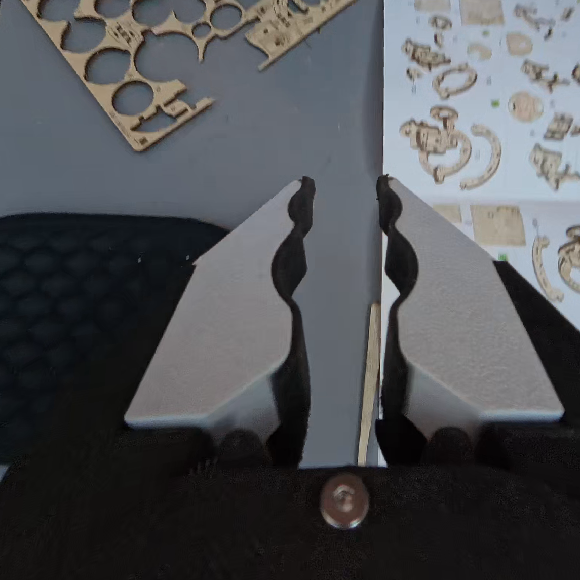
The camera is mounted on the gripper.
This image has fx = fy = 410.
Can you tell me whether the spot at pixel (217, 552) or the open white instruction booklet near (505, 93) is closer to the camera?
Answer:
spot at pixel (217, 552)
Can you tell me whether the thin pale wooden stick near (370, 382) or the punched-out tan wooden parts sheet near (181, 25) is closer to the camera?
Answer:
thin pale wooden stick
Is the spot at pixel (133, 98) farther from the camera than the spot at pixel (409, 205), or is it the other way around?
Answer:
spot at pixel (133, 98)
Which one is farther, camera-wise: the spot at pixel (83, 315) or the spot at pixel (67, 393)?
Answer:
spot at pixel (83, 315)
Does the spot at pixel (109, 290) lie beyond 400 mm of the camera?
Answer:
nope
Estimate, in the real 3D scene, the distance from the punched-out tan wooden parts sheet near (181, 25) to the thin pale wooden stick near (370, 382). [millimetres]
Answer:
258
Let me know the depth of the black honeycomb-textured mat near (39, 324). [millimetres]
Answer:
241
